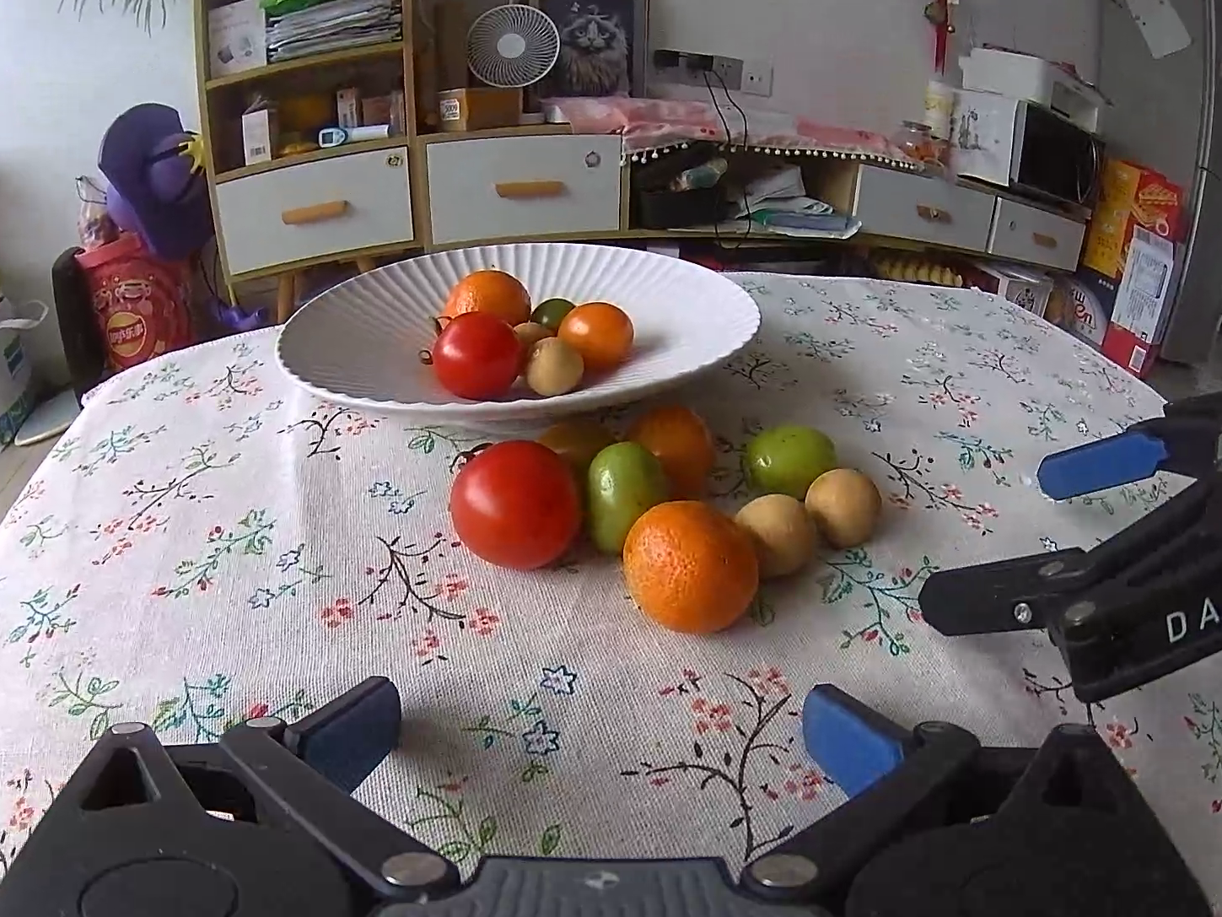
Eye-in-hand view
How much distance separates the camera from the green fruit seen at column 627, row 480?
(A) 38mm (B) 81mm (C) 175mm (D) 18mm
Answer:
C
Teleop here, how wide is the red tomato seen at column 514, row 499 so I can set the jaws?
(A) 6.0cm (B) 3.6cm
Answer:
B
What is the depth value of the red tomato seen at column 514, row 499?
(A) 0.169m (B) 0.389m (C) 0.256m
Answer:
A
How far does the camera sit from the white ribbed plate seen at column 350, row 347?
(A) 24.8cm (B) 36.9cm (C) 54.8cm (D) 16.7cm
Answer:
A
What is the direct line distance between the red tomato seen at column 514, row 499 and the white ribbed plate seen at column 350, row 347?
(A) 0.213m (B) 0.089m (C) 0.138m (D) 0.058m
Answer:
C
